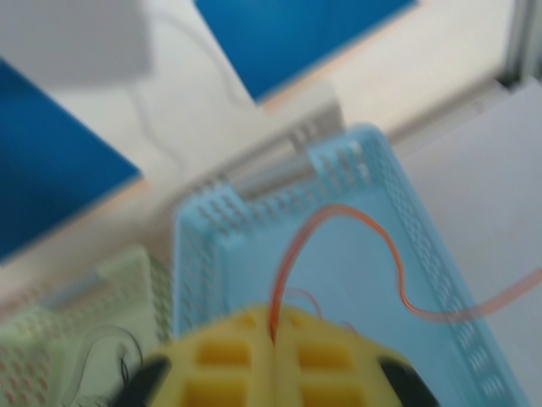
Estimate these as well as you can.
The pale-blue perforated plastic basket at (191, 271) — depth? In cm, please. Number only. 31.2
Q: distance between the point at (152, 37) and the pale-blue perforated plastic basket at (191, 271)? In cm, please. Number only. 19.8
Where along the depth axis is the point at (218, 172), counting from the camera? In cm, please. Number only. 34.6
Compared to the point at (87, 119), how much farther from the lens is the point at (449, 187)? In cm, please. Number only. 5.6
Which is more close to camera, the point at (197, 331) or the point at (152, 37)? point at (197, 331)
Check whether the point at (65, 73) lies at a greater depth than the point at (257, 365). Yes
